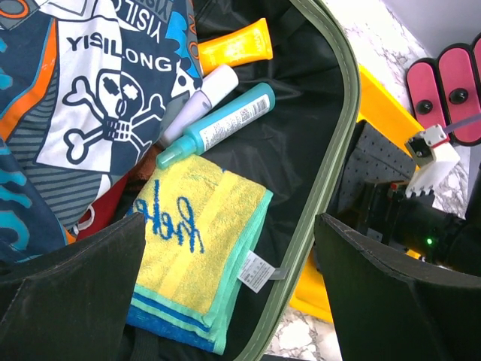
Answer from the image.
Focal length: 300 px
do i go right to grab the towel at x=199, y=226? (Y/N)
N

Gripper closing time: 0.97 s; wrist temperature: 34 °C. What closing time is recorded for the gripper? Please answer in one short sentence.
The recorded gripper closing time is 0.97 s.

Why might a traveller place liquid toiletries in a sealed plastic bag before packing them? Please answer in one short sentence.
A sealed bag keeps any leaks from reaching the other belongings.

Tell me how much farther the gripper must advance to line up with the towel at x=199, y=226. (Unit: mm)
approx. 77 millimeters

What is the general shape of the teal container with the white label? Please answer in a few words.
A long cylinder

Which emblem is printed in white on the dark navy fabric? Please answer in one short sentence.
The fabric bears a skull and crossbones.

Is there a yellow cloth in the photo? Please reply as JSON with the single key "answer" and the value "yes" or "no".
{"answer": "yes"}

